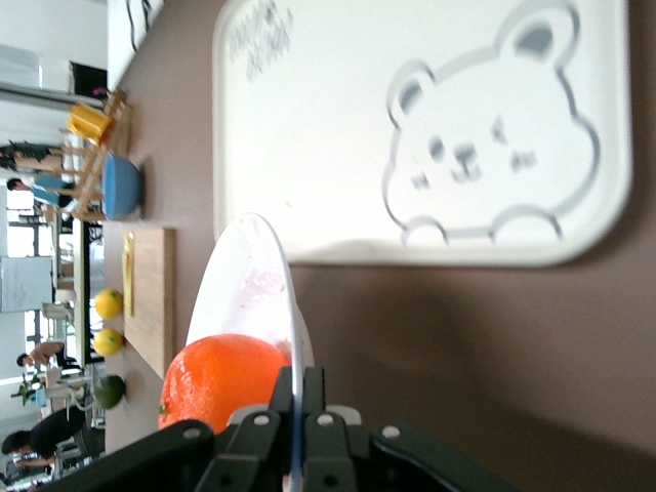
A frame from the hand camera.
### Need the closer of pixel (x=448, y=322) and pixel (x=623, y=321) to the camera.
Of the two, pixel (x=448, y=322) and pixel (x=623, y=321), the one nearest the camera is pixel (x=623, y=321).

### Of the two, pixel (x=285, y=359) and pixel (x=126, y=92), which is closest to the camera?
Between pixel (x=285, y=359) and pixel (x=126, y=92), the one that comes first in depth is pixel (x=285, y=359).

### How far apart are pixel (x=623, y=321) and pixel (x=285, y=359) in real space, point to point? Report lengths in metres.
Taking depth into account, pixel (x=623, y=321) and pixel (x=285, y=359) are 0.149 meters apart.

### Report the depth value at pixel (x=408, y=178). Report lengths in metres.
The camera is separated from pixel (x=408, y=178) by 0.227 meters.

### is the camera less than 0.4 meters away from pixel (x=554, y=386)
yep

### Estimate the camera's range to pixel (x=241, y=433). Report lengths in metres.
The distance between the lens and pixel (x=241, y=433) is 0.112 meters.

